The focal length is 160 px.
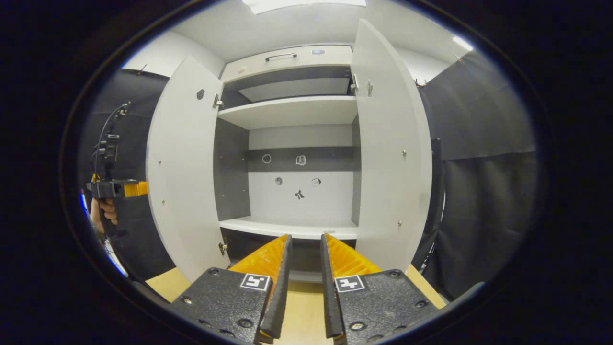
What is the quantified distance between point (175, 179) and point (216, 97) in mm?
351

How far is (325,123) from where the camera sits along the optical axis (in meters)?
0.603

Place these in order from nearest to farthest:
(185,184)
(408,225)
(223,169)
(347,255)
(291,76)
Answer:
1. (347,255)
2. (408,225)
3. (185,184)
4. (291,76)
5. (223,169)

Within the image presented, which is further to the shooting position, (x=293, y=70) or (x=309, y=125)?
(x=309, y=125)

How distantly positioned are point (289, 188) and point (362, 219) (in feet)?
1.353

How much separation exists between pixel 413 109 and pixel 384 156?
11.0cm

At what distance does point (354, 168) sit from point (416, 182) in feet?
1.597

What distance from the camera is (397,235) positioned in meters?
0.159

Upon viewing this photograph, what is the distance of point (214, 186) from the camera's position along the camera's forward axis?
486mm

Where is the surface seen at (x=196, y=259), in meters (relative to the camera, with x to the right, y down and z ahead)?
(-0.378, 0.320, 0.341)

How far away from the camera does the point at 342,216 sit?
2.171 ft

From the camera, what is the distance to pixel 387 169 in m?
0.211

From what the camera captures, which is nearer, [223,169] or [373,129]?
[373,129]

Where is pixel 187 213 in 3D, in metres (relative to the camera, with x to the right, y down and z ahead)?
(-0.371, 0.133, 0.357)

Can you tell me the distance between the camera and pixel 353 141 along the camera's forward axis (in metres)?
0.595

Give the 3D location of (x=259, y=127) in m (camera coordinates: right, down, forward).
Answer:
(-0.212, -0.246, 0.628)

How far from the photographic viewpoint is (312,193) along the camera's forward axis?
68.3 centimetres

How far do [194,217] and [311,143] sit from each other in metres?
0.566

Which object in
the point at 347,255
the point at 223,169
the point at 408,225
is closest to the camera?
the point at 347,255

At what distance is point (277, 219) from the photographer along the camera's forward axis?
0.677 metres

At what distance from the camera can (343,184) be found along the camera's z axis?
0.654 meters

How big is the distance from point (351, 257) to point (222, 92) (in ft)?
2.133

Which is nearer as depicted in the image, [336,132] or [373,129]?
[373,129]
